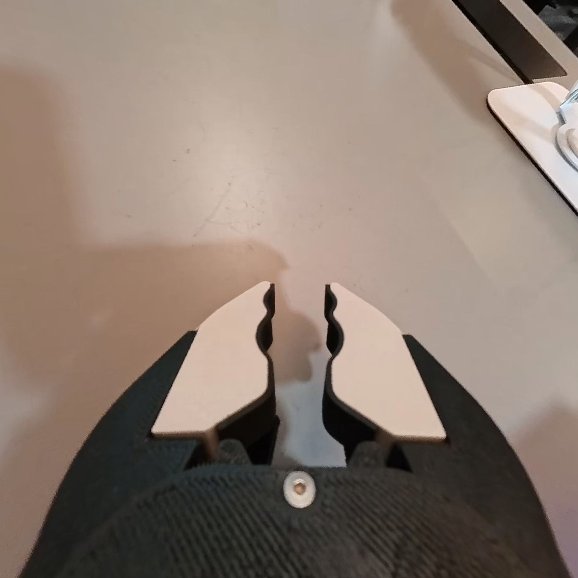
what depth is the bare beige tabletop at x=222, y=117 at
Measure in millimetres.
Approximately 216 mm.

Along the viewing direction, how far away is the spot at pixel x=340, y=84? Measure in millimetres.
Approximately 263 mm.

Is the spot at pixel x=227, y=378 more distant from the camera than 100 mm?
Nope.

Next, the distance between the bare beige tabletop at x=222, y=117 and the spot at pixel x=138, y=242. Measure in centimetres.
Approximately 12.1 cm.

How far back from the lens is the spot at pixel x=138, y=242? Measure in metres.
Approximately 0.164 m.

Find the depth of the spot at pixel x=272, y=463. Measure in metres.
Approximately 0.132 m.

